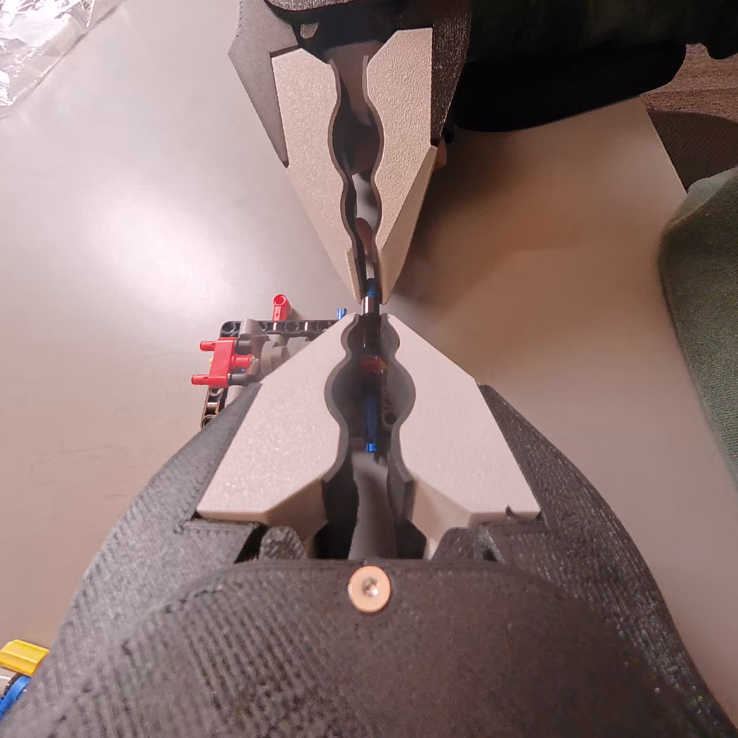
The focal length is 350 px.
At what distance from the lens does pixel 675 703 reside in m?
0.045

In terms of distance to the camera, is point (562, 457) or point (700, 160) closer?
point (562, 457)

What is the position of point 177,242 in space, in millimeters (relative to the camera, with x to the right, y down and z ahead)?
(-118, -80, 213)

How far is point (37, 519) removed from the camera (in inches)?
6.18

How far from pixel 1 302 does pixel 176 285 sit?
10.6cm

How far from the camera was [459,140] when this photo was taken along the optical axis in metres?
0.227

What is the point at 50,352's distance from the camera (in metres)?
0.189

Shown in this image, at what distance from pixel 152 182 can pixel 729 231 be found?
1.078ft

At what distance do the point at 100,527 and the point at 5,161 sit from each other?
0.294m

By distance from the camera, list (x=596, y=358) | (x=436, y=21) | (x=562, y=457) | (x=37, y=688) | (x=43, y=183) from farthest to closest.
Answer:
1. (x=43, y=183)
2. (x=596, y=358)
3. (x=436, y=21)
4. (x=562, y=457)
5. (x=37, y=688)

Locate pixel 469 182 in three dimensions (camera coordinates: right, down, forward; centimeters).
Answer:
(6.4, -11.9, 21.2)

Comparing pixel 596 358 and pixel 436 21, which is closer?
pixel 436 21

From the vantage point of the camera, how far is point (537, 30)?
0.202 metres

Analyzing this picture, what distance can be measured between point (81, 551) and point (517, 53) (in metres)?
0.362

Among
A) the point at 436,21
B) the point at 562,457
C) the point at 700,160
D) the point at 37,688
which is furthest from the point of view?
the point at 700,160

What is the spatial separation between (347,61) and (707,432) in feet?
0.731

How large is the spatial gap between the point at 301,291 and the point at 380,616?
0.167 meters

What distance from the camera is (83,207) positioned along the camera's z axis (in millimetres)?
231

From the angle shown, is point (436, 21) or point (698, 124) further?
point (698, 124)

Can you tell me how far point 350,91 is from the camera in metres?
0.152

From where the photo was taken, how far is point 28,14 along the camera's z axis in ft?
1.018

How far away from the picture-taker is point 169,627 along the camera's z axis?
1.90 inches

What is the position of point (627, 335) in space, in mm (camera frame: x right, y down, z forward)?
(126, -17, 167)
